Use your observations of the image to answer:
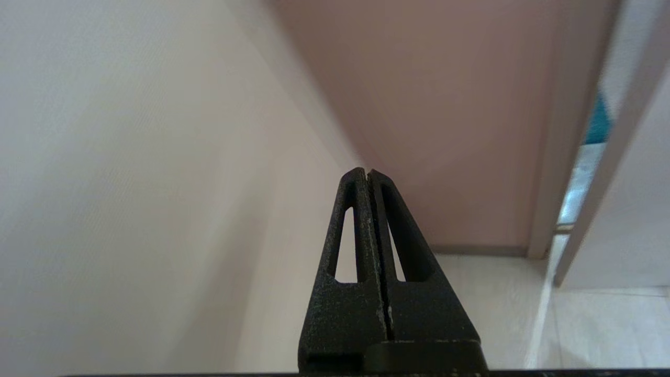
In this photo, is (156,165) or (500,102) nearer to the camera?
(156,165)

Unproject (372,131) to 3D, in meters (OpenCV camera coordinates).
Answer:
(0.056, -0.091, 0.535)

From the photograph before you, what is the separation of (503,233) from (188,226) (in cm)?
71.5

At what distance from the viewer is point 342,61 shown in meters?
0.420

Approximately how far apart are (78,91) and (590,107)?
1.653 ft

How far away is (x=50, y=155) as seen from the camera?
14.2 cm

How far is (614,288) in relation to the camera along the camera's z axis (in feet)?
2.338

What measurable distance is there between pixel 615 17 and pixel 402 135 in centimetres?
27.5

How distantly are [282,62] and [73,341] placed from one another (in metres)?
0.253

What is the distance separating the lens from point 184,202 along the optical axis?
0.665 ft

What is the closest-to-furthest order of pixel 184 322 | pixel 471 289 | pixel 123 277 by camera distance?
1. pixel 123 277
2. pixel 184 322
3. pixel 471 289

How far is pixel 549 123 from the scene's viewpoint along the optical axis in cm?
45.9

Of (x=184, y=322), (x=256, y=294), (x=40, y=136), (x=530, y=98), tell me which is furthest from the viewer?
(x=530, y=98)

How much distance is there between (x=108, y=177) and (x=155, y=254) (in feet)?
0.153

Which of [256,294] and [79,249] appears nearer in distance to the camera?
[79,249]

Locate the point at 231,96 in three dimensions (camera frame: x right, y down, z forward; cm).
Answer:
(-7.5, -6.7, 24.5)

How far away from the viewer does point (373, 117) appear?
504 millimetres

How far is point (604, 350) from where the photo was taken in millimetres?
679

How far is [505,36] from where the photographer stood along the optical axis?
361 mm

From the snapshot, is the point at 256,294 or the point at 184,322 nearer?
the point at 184,322

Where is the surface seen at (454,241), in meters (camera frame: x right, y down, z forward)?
(0.288, 0.124, 0.839)

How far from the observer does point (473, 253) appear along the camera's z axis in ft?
2.848

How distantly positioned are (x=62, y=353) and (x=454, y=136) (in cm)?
49.7
